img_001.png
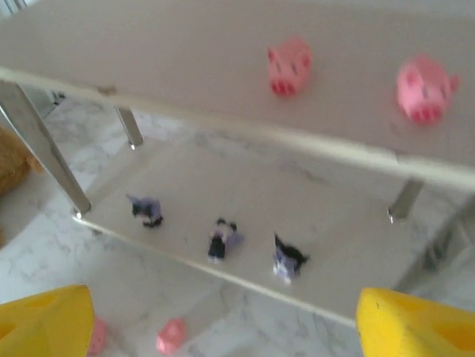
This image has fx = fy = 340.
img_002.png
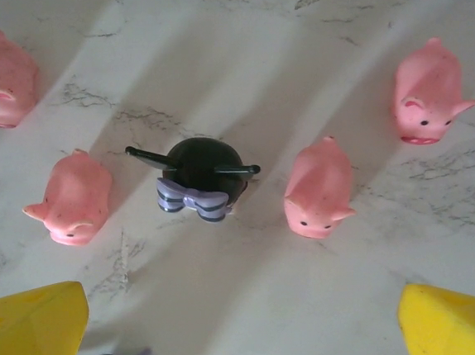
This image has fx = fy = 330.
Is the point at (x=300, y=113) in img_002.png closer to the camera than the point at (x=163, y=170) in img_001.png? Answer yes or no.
yes
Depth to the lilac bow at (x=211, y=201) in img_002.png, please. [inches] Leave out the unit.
4.9
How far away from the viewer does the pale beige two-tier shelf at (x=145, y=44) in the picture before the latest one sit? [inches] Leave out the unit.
12.2
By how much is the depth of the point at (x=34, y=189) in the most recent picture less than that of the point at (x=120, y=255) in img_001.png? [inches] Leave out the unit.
14.7
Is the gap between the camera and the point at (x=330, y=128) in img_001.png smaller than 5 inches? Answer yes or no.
no
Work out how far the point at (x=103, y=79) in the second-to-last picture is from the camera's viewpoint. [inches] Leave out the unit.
10.9
